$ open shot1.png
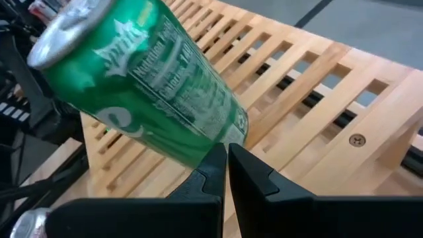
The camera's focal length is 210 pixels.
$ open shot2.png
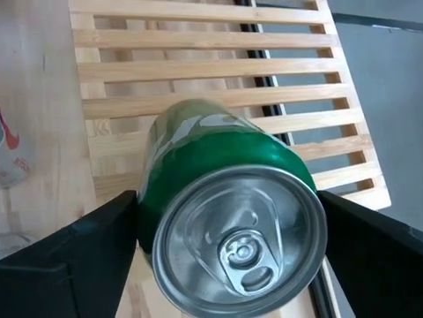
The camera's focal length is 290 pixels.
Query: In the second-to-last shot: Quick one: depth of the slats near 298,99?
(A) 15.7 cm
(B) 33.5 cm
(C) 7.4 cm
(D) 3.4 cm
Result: (A)
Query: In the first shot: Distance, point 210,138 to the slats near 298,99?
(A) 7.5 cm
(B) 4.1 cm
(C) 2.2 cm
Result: (A)
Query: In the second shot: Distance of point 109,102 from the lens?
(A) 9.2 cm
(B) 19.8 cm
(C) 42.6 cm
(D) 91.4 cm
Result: (B)
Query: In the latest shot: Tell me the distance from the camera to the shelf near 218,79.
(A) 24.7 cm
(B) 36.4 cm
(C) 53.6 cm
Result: (A)
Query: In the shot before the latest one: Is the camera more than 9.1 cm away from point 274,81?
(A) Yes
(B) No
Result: (A)
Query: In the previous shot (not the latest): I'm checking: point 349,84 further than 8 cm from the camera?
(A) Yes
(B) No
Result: (A)
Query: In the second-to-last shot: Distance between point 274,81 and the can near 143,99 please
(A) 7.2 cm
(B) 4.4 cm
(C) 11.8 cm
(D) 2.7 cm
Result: (C)
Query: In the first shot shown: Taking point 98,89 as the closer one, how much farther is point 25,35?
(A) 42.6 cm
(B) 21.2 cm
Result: (A)
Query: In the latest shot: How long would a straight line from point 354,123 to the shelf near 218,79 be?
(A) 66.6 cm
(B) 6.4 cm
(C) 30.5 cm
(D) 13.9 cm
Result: (D)
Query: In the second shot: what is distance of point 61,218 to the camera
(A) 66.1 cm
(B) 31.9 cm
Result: (B)
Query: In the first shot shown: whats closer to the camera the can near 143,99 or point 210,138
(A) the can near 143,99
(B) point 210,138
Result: (A)
